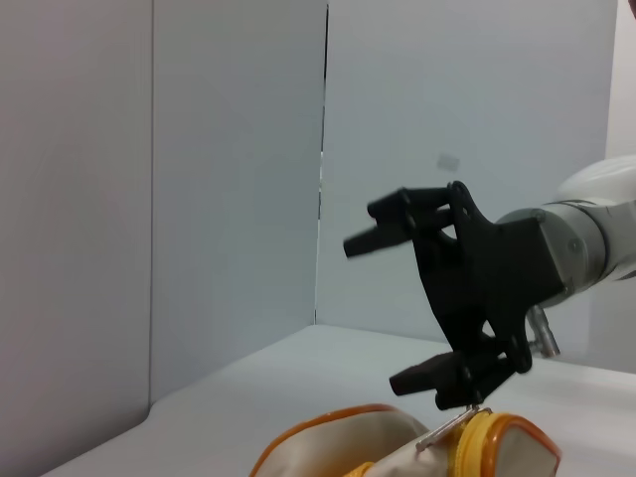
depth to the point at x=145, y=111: 57 cm.
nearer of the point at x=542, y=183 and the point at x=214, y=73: The point at x=214, y=73.
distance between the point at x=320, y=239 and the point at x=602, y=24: 50 cm.
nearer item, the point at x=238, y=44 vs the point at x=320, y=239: The point at x=238, y=44.
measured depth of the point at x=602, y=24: 81 cm.
